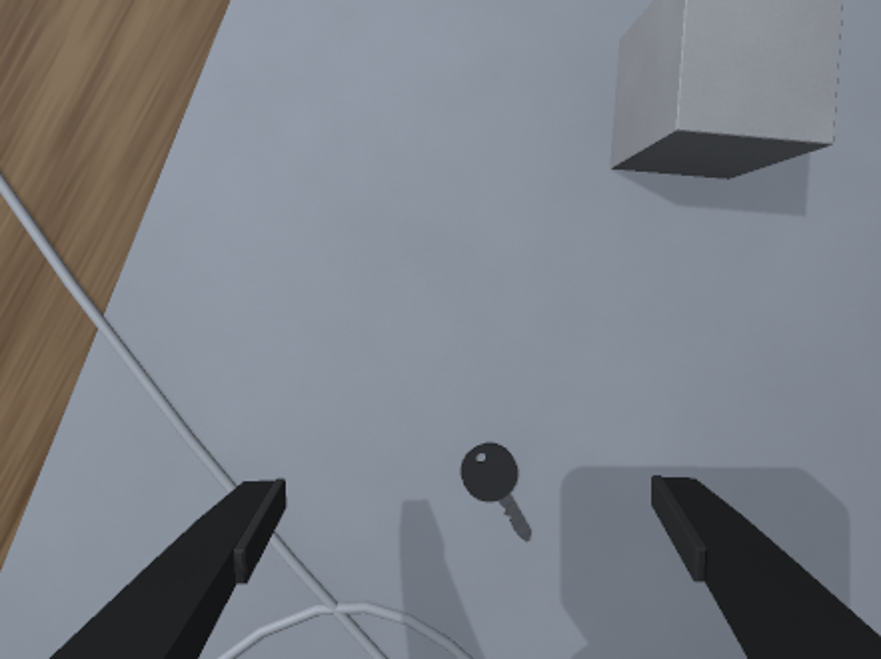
[request] what's the forward distance to the key from the fingertips along the approach axis
Tell me briefly.
[reply] Around 109mm to go.
[request] Tell me if the tool tip is pointed at the key with no more than 30mm of miss.
[reply] no
[request] Which one, up or down in the camera frame, makes the tool point straight at the block? Tell me briefly.
[reply] It's up.
[request] Along the direction of approach, how far does pixel (870, 210) lie ahead of the tips? Tell me briefly.
[reply] Roughly 141mm.
[request] what's the side-to-side gap from the fingers to the block
Tell me briefly.
[reply] Looks like 77mm to the right.
[request] Left or right: where is pixel (870, 210) relative to the jaws? Tell me briefly.
[reply] The answer is right.
